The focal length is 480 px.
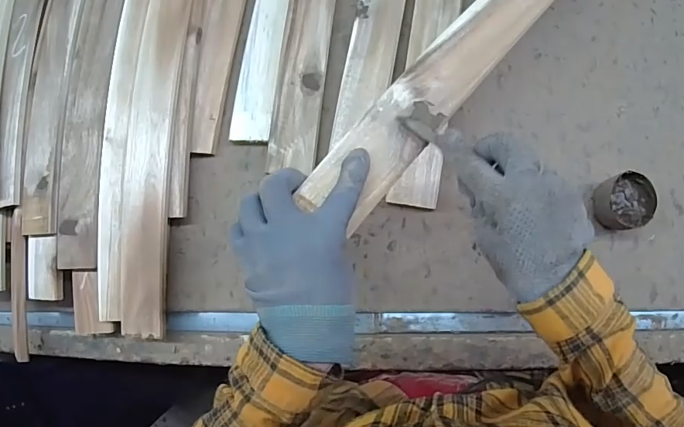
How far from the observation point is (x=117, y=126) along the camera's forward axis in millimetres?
476

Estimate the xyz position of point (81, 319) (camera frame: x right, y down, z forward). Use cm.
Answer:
(-30.2, 10.9, 47.9)

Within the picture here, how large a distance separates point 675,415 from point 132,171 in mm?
549

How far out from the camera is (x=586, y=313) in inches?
10.99

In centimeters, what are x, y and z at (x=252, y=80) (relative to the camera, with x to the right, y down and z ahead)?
(-9.7, -14.8, 50.0)

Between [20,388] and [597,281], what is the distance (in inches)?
28.33

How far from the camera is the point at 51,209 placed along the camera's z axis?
1.497ft

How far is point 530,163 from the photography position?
29.0 cm

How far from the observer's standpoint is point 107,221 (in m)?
0.470

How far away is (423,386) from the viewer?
39.9cm

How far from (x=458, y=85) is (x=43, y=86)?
1.490 feet

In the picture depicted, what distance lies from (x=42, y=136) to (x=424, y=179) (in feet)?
1.392

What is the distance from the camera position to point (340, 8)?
1.670ft

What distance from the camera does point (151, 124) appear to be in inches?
18.59

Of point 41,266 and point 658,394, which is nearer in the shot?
point 658,394

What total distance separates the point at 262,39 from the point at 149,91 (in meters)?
0.134

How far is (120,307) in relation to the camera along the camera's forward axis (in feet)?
1.524

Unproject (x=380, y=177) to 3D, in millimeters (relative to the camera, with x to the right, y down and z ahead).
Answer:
(27, -26, 340)

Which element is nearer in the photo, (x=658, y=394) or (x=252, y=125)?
(x=658, y=394)

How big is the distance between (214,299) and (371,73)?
0.292 m
